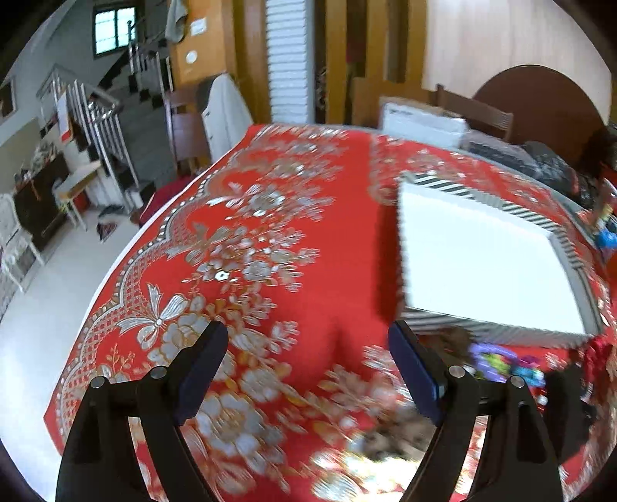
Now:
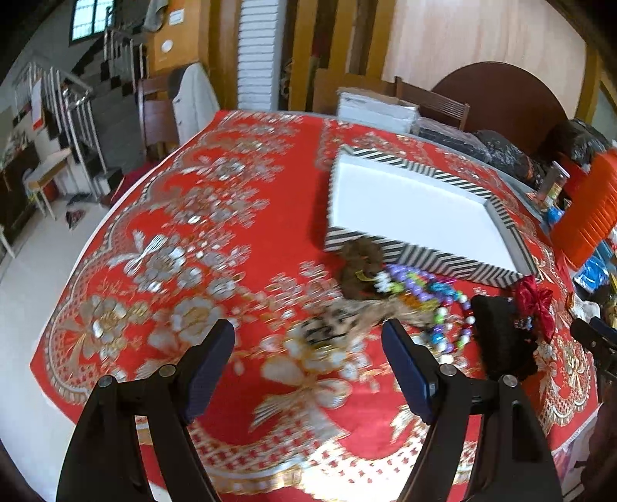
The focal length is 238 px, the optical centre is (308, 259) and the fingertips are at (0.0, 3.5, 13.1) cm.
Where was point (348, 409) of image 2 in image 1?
out of view
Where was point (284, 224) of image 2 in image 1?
[340, 288]
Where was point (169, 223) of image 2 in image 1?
[191, 278]
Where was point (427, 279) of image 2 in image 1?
[509, 362]
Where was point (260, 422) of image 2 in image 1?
out of view
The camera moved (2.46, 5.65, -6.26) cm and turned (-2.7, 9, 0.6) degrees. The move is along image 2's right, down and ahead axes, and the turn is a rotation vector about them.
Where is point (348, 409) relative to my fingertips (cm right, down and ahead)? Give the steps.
In image 1: out of view, so can't triangulate
Depth by eye ≈ 15.2 cm
Right of the camera ≈ 3.0 cm
Down from the camera ≈ 11.3 cm
Offset = (right, down, depth) - fingertips = (3.0, 11.3, 15.2) - (0.0, 3.5, 13.1) = (3.0, 7.8, 2.1) cm
Between the fingers? no
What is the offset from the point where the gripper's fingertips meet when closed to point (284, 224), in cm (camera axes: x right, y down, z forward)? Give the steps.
In image 1: (340, 288)
Lens distortion: small
Corrected for the turn = (340, 288) rotated by (2.7, -9, -0.6) degrees = (303, 276)
Parallax in y = 276 - 224 = 52 px
Pixels from centre = 276 - 259 = 17 px
Depth = (focal length · move down - pixels from centre · move ahead) / parallax = (238 · 5.65 - 17 · (-6.26)) / 52 = (1344.7 - (-106.42)) / 52 = 1451.12 / 52 = 27.9 cm
Right of the camera ≈ -3.0 cm
Down from the camera ≈ -4.1 cm
Offset = (right, down, depth) - fingertips = (-3.0, -4.1, 27.9) - (0.0, 3.5, 13.1) = (-3.0, -7.6, 14.8) cm
Between the fingers? no
